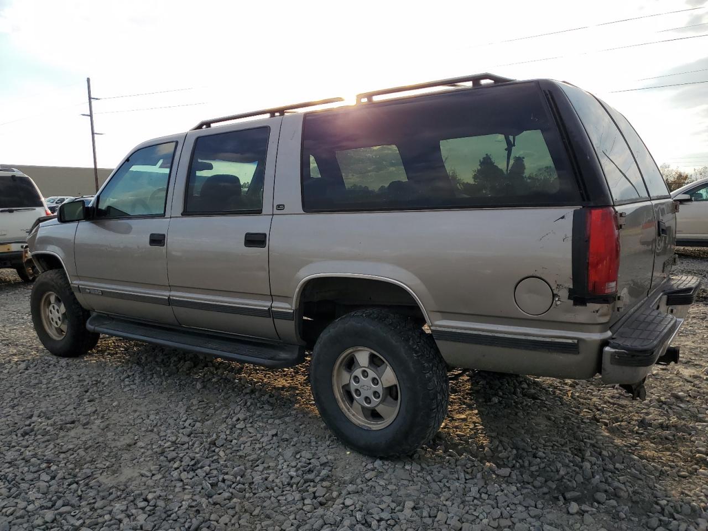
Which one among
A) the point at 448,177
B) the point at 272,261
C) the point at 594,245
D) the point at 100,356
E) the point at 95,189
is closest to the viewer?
the point at 594,245

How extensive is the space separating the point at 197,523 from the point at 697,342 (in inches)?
180

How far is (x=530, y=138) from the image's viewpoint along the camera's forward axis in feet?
8.55

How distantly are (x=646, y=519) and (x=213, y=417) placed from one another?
263 cm

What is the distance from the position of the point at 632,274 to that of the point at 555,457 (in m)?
1.12

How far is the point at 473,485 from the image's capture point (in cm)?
279

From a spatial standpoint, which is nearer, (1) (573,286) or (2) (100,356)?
(1) (573,286)

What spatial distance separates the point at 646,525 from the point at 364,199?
6.92ft

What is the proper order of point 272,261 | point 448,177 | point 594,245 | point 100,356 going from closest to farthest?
point 594,245 < point 448,177 < point 272,261 < point 100,356

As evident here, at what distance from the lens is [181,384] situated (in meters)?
4.36

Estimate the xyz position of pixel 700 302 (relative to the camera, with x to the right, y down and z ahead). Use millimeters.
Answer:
(4178, 443, 6492)

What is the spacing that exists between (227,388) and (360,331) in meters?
1.72

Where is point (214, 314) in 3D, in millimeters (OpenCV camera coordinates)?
(-976, 344, 3779)

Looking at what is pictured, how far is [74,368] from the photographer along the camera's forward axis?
4809 millimetres

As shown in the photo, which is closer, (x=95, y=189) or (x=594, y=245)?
(x=594, y=245)

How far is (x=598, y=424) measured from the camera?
3412mm

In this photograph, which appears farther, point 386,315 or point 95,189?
point 95,189

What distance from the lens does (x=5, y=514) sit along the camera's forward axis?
2672 mm

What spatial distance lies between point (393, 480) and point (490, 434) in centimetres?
79

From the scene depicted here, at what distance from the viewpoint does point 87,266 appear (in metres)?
4.60

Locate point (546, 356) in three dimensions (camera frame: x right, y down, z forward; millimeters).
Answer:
(921, 435, 2572)

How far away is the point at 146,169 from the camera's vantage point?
14.3 ft

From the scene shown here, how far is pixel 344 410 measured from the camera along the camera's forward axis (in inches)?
125
